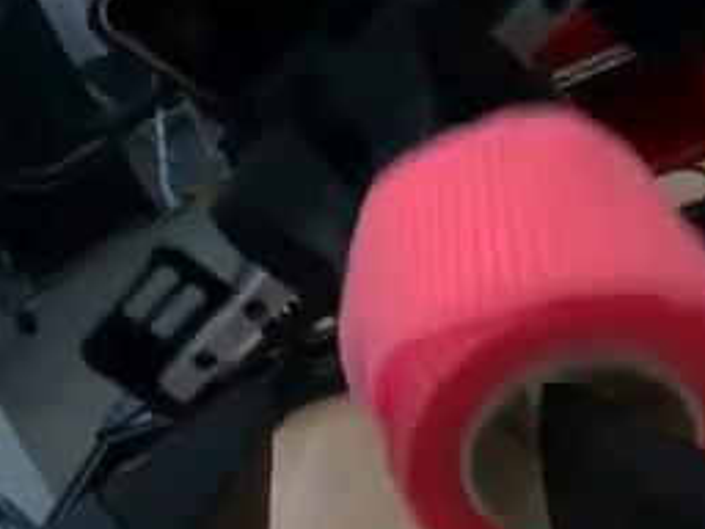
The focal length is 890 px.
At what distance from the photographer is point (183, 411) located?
0.785ft

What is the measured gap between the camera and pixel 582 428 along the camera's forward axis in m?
0.094

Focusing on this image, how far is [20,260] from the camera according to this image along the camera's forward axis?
14.125 feet

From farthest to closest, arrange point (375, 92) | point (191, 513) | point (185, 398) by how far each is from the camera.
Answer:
point (185, 398) → point (375, 92) → point (191, 513)

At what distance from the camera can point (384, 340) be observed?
108mm

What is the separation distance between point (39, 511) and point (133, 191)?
2.599 metres

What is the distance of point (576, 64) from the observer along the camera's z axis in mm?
1766

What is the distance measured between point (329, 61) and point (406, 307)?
0.350 feet

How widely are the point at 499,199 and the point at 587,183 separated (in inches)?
0.45

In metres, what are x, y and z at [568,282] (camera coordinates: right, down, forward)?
(0.024, 0.002, 0.098)

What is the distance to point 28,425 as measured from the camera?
118.61 inches

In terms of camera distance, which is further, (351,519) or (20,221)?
(20,221)

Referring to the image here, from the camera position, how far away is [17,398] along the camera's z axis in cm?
328.9

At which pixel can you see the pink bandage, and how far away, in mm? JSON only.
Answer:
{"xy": [565, 329], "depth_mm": 98}

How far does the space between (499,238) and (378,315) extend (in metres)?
0.018

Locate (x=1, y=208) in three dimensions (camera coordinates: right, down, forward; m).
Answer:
(-1.686, -0.271, 4.230)

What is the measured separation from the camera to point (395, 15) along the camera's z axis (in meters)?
0.185

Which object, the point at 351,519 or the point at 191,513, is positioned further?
the point at 351,519
